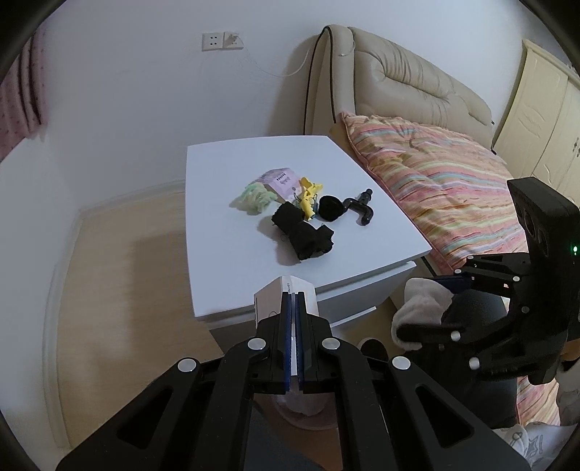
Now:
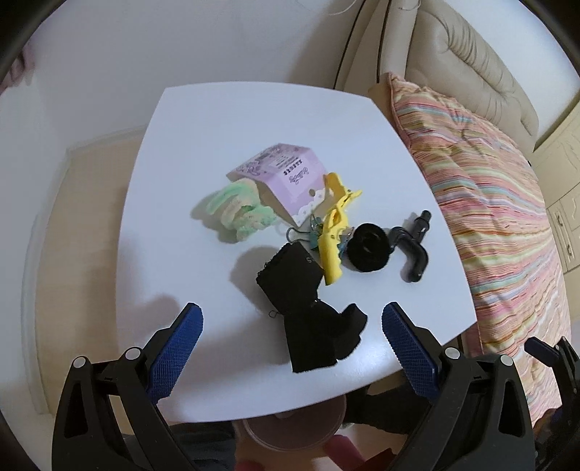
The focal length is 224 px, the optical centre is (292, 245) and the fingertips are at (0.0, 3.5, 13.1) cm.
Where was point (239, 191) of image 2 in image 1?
[255, 186]
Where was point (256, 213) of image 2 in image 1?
[266, 194]
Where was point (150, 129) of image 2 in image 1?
[190, 168]
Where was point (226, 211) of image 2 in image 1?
[250, 196]
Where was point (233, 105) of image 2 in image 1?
[239, 152]
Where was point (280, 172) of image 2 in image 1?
[274, 179]
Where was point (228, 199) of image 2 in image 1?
[250, 191]
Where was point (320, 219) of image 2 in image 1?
[300, 198]
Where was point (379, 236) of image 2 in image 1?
[335, 202]
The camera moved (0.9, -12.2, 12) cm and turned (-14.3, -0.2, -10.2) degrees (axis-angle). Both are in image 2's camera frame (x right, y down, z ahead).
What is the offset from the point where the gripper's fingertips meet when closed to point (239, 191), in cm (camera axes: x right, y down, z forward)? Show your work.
In image 1: (255, 186)
Lens distortion: small
With the camera's turn undone = (255, 186) rotated by (14.3, 0.2, 10.2) degrees = (269, 114)
Parallax in y = 114 - 191 = -77 px
Pixels from centre = 114 - 245 = -131 px
Depth = (focal length × move down - pixels from centre × move ahead) / parallax = (224 × (-12.2) - (-131) × 12) / (-77) = (-2732.8 - (-1572)) / (-77) = -1160.8 / (-77) = 15.1 cm
Right of the camera ≈ -3.7 cm
Down from the camera ≈ -3.8 cm
From the fingertips = (right, down, depth) - fingertips = (-3.7, -3.8, 15.1) - (0.0, 3.5, 13.1) = (-3.7, -7.3, 2.0) cm
Between the fingers? no
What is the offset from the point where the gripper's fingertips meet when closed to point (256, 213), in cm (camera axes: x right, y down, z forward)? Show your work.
In image 1: (266, 194)
Lens distortion: small
With the camera's turn undone = (266, 194) rotated by (14.3, 0.2, 10.2) degrees = (280, 126)
Parallax in y = 126 - 213 = -87 px
Pixels from centre = 126 - 245 = -119 px
Depth = (focal length × move down - pixels from centre × move ahead) / parallax = (224 × (-12.2) - (-119) × 12) / (-87) = (-2732.8 - (-1428)) / (-87) = -1304.8 / (-87) = 15.0 cm
Right of the camera = (x - centre x) × depth / focal length = (256 - 292) × 15.0 / 224 = -2.4 cm
Down from the camera = (y - centre y) × depth / focal length = (213 - 245) × 15.0 / 224 = -2.1 cm
From the fingertips = (right, down, depth) - fingertips = (-2.4, -2.1, 15.0) - (0.0, 3.5, 13.1) = (-2.4, -5.6, 1.9) cm
Between the fingers? no
